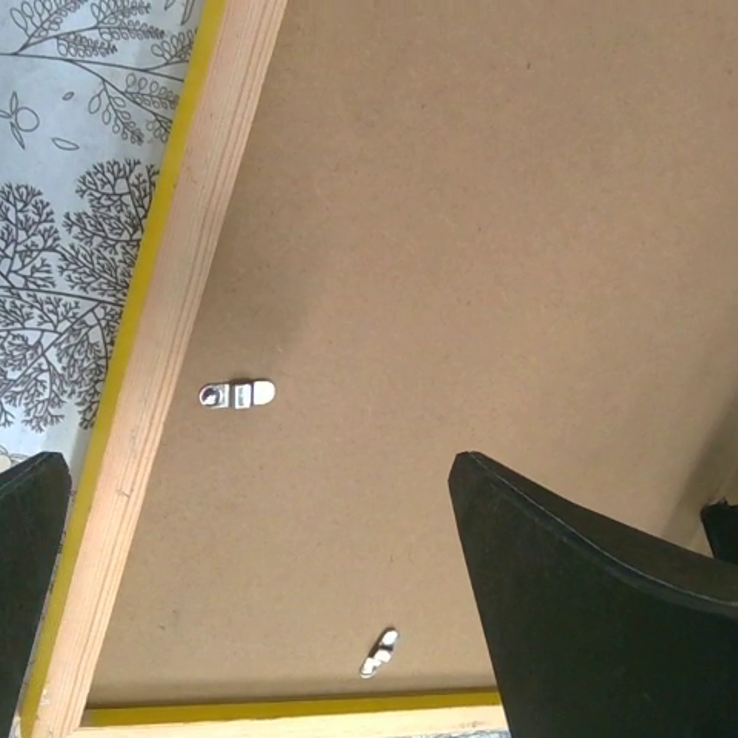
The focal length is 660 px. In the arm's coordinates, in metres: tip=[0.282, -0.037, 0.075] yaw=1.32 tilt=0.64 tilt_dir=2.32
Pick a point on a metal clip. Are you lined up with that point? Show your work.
Metal clip: at (240, 394)
Where the gripper would land if lowered vertically: (191, 376)
Error right in the picture ≈ 0.015 m
Error up in the picture ≈ -0.007 m
Picture right, in the arm's axes = (cos(yaw), sin(yaw)) = (cos(1.32), sin(1.32)) = (0.248, 0.969)
Picture up, in the arm's axes = (-sin(yaw), cos(yaw)) = (-0.969, 0.248)
Move = error right · picture right + error up · picture up = 0.015 · (0.248, 0.969) + (-0.007) · (-0.969, 0.248) = (0.011, 0.013) m
Target = tip + move = (0.282, -0.037) + (0.011, 0.013) = (0.293, -0.024) m
Distance to move = √(0.011² + 0.013²) = 0.017 m
Lined up (within 0.02 m)? 0.017 < 0.02, so yes
